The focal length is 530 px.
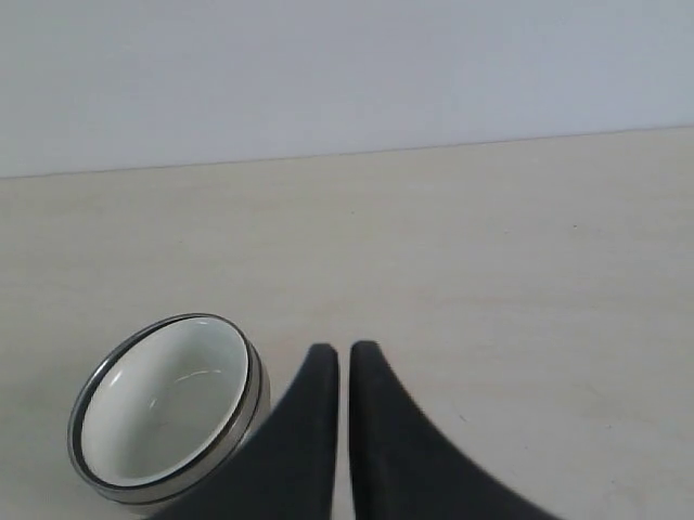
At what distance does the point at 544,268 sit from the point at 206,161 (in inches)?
19.23

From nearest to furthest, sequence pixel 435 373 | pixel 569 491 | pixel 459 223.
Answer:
pixel 569 491, pixel 435 373, pixel 459 223

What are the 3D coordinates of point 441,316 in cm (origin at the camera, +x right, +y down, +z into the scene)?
(8.4, 6.8, 46.9)

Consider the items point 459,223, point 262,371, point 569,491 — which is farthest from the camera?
point 459,223

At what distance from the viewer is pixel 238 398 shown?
35.2 cm

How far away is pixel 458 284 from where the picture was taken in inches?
19.31

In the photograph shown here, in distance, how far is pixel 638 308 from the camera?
42.6 centimetres

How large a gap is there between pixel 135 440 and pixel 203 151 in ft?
1.45

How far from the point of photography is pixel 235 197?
693mm

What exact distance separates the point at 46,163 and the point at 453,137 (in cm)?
62.8

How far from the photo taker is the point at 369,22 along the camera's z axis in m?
0.56

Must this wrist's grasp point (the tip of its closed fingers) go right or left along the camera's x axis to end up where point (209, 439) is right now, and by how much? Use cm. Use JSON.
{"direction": "left", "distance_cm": 8.4}

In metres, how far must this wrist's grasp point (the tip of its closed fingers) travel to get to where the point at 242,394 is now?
0.25

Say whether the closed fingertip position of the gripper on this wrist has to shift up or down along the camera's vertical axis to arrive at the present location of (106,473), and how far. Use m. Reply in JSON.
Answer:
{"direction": "down", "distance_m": 0.120}

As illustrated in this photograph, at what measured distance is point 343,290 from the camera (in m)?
0.52

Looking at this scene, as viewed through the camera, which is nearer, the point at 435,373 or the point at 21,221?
the point at 435,373

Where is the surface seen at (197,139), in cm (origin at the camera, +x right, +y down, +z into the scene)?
(-20.2, -13.8, 73.5)

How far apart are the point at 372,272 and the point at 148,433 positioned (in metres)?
0.24

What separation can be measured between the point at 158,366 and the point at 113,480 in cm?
10.1

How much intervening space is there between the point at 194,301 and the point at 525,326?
330mm

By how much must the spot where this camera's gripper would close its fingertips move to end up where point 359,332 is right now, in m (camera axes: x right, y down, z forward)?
(0.013, 0.051, 0.359)

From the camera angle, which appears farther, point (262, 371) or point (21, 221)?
point (21, 221)

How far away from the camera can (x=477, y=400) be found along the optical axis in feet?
1.32

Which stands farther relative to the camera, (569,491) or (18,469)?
(18,469)

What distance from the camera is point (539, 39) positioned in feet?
1.77

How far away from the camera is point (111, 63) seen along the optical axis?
2.208 ft

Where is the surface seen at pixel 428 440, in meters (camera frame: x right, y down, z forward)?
(0.012, 0.029, 0.078)
